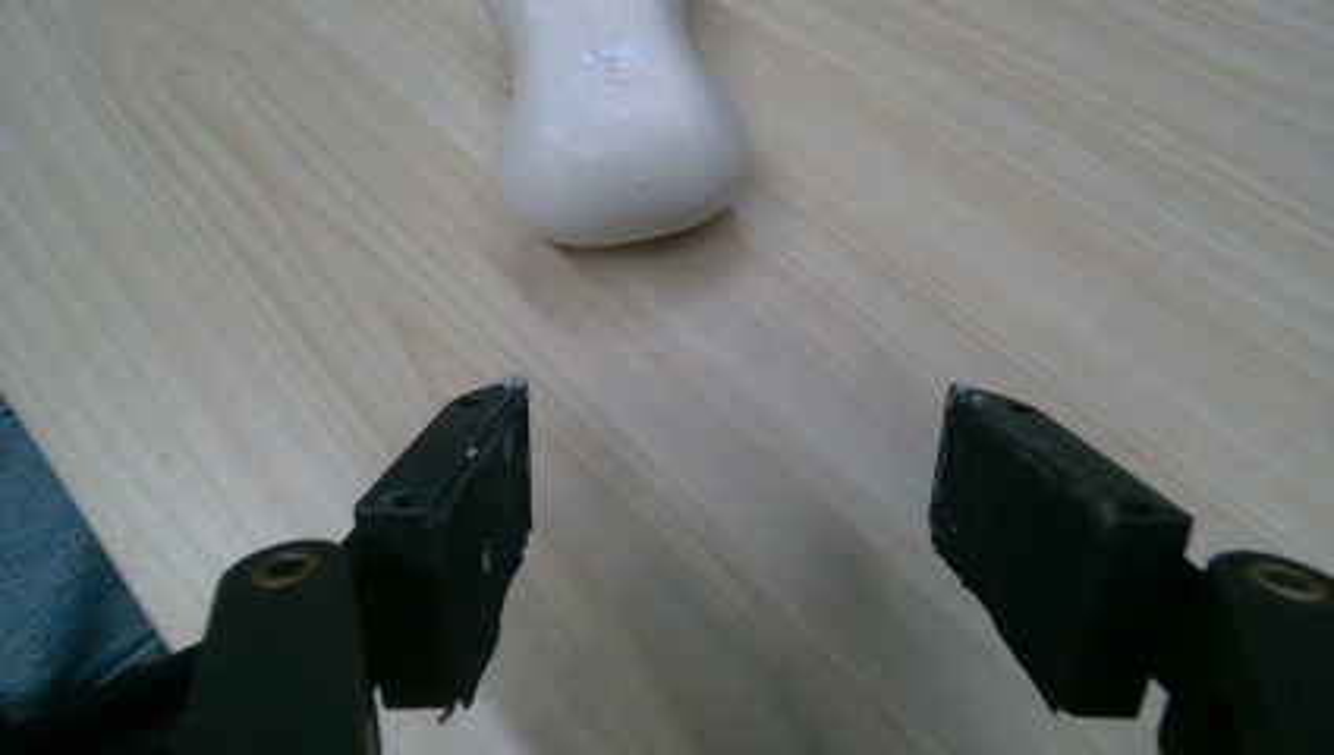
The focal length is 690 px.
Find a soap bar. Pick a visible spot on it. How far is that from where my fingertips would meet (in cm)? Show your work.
Where the fingertips would meet: at (720, 417), depth ≈ 11.2 cm
Soap bar: at (624, 143), depth ≈ 13.0 cm
Ahead = object depth - fingertip depth = 13.0 - 11.2 = 1.8 cm
Right of the fingertips ≈ -1.7 cm
Down from the fingertips ≈ -5.1 cm
Straight-line distance = √(ahead² + right² + down²) = √(1.8² + (-1.7)² + (-5.1)²) = 5.7 cm
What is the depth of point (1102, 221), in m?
0.152
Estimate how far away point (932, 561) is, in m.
0.123
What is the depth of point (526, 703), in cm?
11.6
